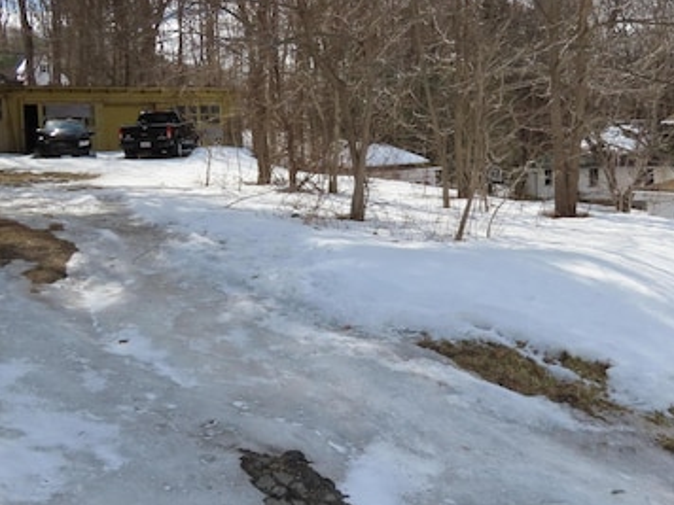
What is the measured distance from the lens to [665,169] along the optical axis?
29.9 m

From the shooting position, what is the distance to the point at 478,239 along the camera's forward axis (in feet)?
29.7

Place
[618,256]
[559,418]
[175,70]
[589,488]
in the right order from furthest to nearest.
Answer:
[175,70]
[618,256]
[559,418]
[589,488]

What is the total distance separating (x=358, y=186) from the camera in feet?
32.7

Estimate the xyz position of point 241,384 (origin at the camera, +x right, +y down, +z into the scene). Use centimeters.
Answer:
(-58, 80, 493)

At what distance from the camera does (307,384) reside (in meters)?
5.00

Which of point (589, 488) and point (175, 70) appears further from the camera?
point (175, 70)

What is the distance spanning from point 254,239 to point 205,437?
429 cm

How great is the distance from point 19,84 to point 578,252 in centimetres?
2486

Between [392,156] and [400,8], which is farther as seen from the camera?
[392,156]

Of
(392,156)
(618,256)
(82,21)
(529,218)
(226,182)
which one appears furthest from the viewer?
(82,21)

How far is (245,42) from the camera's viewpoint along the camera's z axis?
30.3 ft

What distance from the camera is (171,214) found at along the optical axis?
9955mm

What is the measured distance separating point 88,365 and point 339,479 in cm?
194

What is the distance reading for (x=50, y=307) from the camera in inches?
244

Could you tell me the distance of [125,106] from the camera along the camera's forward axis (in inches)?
1176

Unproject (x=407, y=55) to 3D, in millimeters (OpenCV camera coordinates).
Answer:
(1307, -3622, 14084)

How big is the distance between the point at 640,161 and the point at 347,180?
1098 centimetres

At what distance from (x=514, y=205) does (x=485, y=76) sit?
18.7ft

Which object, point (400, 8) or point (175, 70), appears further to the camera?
point (175, 70)

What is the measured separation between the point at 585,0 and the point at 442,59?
242 cm

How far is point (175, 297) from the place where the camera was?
6.61 metres

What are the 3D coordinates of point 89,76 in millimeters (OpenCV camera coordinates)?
(-11798, -8467, 37560)
